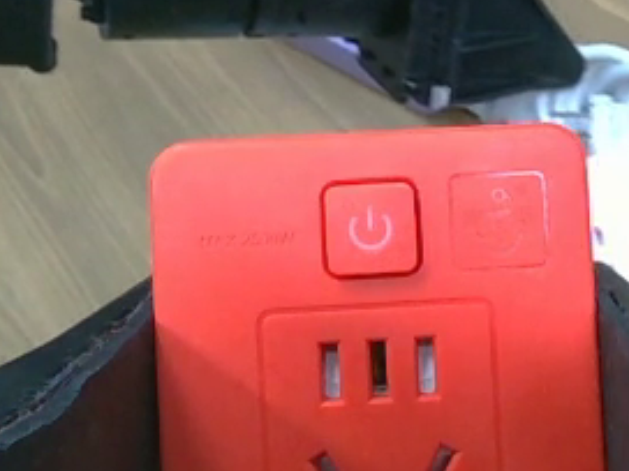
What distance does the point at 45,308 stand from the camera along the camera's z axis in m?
0.509

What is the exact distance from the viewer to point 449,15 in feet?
1.076

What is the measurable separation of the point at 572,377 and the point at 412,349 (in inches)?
0.83

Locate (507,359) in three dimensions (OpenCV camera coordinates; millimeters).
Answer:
(25, 16, 118)

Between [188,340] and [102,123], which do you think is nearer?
[188,340]

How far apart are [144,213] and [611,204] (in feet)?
0.890

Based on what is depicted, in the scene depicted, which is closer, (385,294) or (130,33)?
(385,294)

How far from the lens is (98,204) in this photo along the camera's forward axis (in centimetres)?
52.8

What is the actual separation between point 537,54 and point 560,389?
277mm

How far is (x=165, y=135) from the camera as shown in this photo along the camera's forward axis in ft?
1.754

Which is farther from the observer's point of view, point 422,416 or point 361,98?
point 361,98

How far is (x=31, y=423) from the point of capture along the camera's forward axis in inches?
3.57

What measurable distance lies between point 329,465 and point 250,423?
11 millimetres

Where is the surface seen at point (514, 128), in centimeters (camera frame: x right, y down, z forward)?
(2.7, -1.4, 12.1)

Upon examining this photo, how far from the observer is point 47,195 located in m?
0.543

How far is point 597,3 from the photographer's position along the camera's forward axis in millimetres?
473

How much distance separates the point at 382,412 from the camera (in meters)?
0.119
